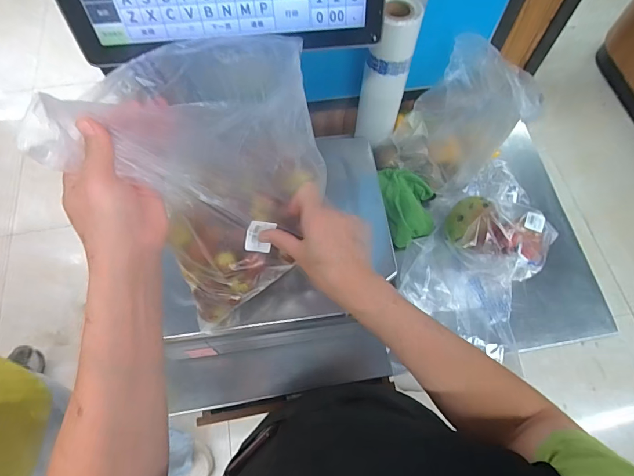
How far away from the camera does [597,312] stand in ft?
2.130

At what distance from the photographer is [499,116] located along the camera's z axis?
585 millimetres

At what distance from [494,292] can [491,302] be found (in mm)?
18

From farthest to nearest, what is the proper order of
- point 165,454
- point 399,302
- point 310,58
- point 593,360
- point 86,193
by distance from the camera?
point 593,360 > point 310,58 > point 399,302 > point 165,454 > point 86,193

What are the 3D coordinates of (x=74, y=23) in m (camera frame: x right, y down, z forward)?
(-0.261, -0.232, 0.428)

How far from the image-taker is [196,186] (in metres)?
0.370

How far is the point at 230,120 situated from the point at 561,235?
67.2cm

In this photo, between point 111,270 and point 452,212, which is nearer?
point 111,270

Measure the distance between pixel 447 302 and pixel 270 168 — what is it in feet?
1.365

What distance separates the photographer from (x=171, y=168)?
356 millimetres

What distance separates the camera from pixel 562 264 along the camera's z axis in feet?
2.219

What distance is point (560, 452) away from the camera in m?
0.278

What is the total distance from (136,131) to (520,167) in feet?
2.461

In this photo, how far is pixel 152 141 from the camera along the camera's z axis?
333 mm

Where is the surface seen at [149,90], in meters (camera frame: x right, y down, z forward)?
(-0.126, -0.112, 0.298)

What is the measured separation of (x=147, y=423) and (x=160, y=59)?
27.9cm

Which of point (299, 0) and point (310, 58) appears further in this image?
point (310, 58)

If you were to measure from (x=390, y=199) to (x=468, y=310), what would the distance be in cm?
24.2

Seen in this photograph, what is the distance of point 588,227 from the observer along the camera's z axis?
5.390ft

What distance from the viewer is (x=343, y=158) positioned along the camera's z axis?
0.621m

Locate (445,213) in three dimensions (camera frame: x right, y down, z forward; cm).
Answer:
(24.2, -4.6, 70.1)

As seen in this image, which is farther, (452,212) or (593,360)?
(593,360)

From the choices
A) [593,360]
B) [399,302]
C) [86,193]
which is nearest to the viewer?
[86,193]
